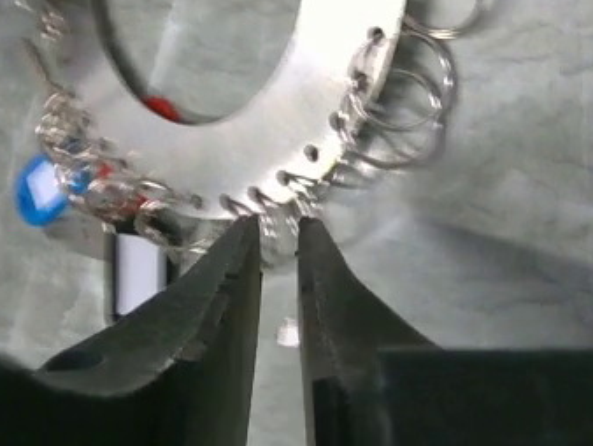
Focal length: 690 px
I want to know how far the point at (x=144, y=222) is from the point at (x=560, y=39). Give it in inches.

5.5

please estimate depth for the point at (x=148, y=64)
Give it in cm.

21.1

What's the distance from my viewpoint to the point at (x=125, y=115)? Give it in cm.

22.1

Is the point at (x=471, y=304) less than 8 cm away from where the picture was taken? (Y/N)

N.

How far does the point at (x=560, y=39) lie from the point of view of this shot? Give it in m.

0.137

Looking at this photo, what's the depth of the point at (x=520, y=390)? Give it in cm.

3.4

